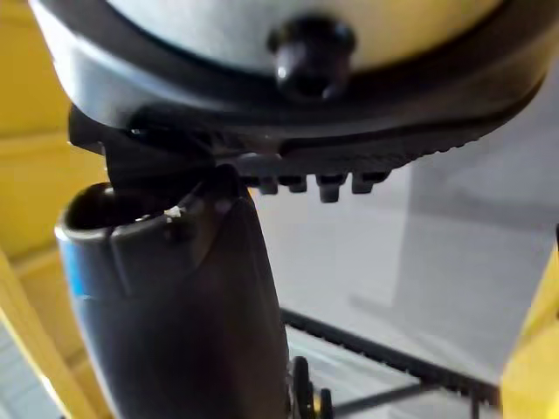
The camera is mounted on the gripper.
Say the depth of pixel (256, 23). Answer in centimetres. Answer in a sentence. -> Pixel (256, 23) appears at a camera distance of 4.9 centimetres.
i need the depth for pixel (500, 118)
Answer in centimetres. Answer in a sentence. -> The distance between the lens and pixel (500, 118) is 6.4 centimetres.
how far is it pixel (500, 118) to pixel (93, 129)
Answer in centimetres. Answer in a sentence. -> The 3D distance between pixel (500, 118) and pixel (93, 129) comes to 9.9 centimetres.
Guess how far pixel (155, 285) is from the lens. Answer in centimetres. Answer in a sentence. -> Pixel (155, 285) is at a depth of 5.5 centimetres.
Give the depth of pixel (333, 154) relative to the camera. Answer in centimetres. Answer in a sentence. -> The distance from the camera to pixel (333, 154) comes out to 7.7 centimetres.
11 centimetres — is pixel (93, 129) closer than that to the camera? (yes/no) -> Yes.
